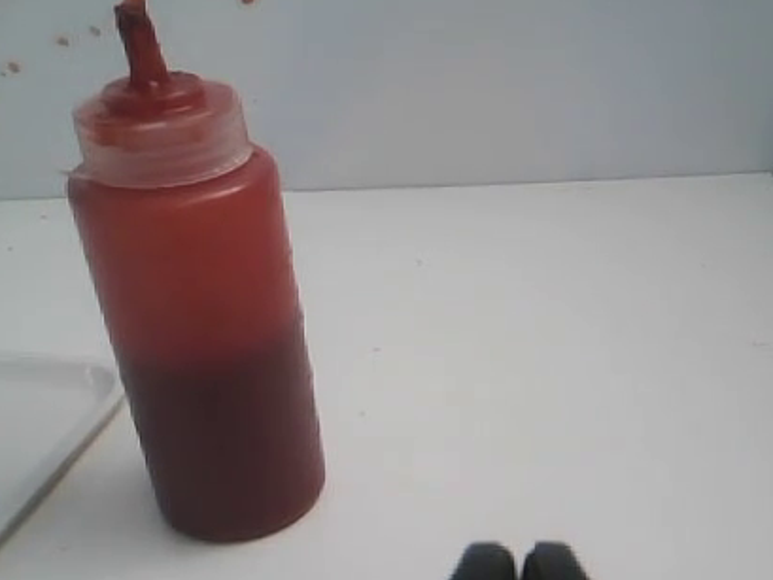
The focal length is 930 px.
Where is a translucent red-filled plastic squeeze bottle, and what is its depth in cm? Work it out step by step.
Pixel: (174, 199)
Opposite edges: (95, 288), (286, 233)
Size in pixels = sqrt((286 - 95)^2 + (288 - 233)^2) = 199 px
True size ≈ 6.7 cm
Distance = focal length * true size / size in pixels = 930 * 6.7 / 199 = 31.3 cm
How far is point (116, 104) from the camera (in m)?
0.292
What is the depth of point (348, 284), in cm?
56.6
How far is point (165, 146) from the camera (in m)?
0.291
